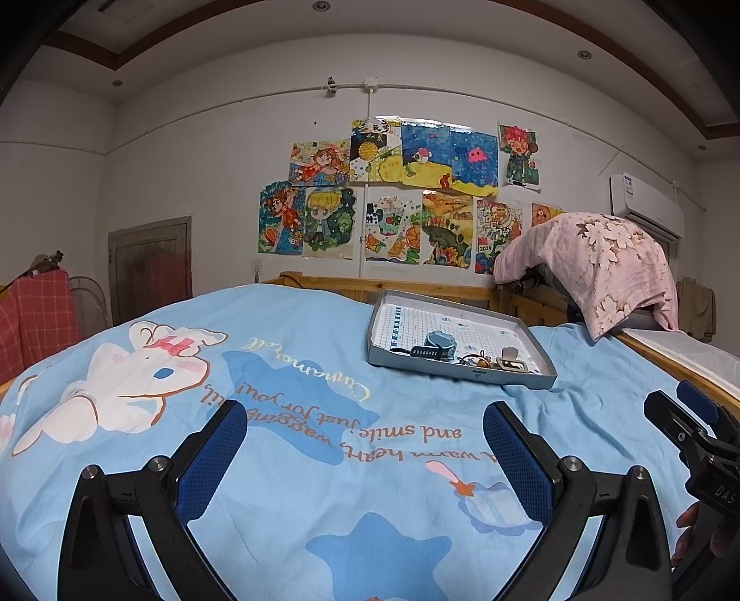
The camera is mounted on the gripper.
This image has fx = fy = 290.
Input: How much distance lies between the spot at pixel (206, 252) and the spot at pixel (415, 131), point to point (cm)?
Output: 129.4
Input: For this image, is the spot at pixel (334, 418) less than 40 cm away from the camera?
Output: yes
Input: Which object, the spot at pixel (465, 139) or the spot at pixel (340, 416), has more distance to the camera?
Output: spot at pixel (465, 139)
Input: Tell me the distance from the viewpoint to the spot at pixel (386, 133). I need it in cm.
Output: 117.9
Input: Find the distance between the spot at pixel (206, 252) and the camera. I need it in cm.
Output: 140.3
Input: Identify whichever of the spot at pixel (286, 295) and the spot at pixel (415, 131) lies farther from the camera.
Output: spot at pixel (415, 131)
